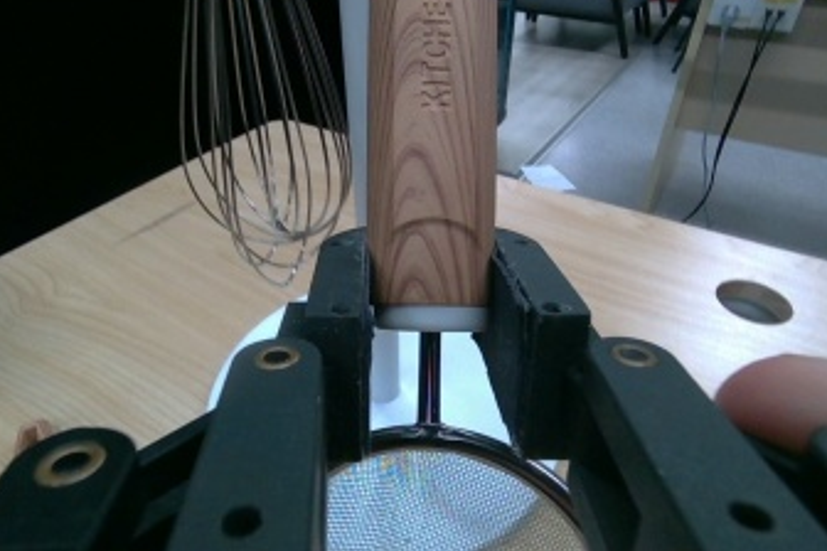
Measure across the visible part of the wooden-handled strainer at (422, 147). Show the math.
Actual size ≈ 2.4 cm
Edges: (367, 147), (495, 147)
Size in pixels = 495 - 367 = 128 px
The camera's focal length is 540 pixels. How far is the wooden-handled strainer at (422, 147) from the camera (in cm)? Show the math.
Distance = focal length × actual size / size in pixels = 540 × 2.4 / 128 = 10.1 cm
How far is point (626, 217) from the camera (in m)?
0.48
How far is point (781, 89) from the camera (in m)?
1.26
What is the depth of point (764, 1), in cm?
117.9
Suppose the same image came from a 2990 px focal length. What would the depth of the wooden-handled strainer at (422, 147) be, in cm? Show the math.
Distance = focal length × actual size / size in pixels = 2990 × 2.4 / 128 = 56.1 cm
